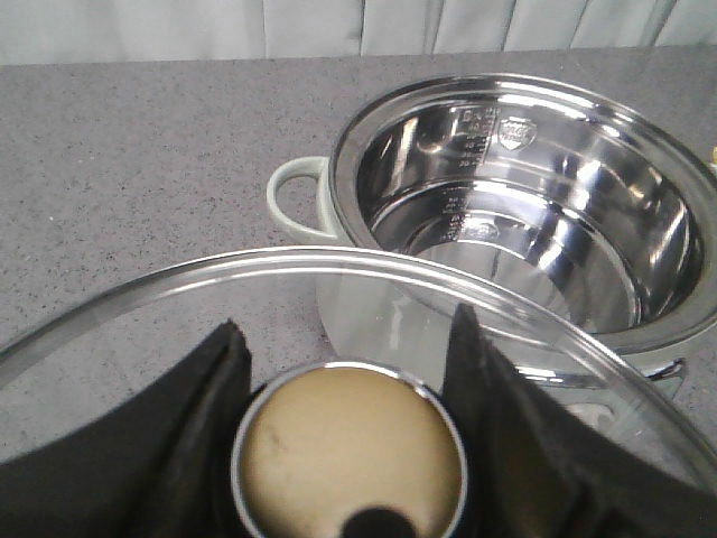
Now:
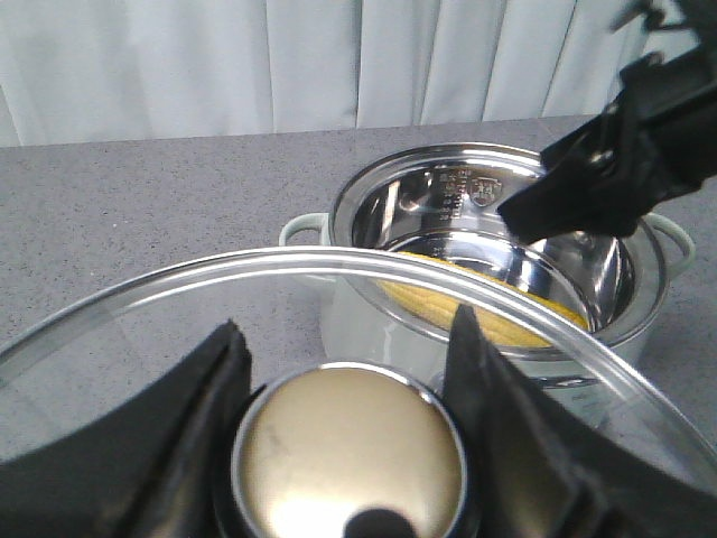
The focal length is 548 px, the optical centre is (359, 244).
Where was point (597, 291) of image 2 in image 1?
[653, 265]
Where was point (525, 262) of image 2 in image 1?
[562, 221]
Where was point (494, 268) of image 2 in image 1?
[522, 226]
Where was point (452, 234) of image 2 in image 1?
[474, 184]
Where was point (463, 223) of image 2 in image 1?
[488, 171]
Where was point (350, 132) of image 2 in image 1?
[353, 60]
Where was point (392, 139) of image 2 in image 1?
[401, 69]
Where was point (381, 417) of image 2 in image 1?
moved
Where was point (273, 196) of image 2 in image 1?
[264, 132]
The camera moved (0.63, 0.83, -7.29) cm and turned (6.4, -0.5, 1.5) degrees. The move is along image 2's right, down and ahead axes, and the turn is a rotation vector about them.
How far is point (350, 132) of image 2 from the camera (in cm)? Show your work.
In image 1: (353, 60)
Lens distortion: small
Without the rotation = (353, 60) rotated by (-6.4, 0.5, -1.5) degrees = (354, 126)
Disparity in y = 126 − 132 = -6 px, too small to triangulate
Depth by eye ≈ 76.8 cm
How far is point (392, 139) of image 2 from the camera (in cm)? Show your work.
In image 1: (401, 69)
Lens distortion: small
Without the rotation = (401, 69) rotated by (-6.4, 0.5, -1.5) degrees = (401, 133)
Disparity in x = 401 − 392 = 9 px, too small to triangulate
Depth by eye ≈ 75.9 cm
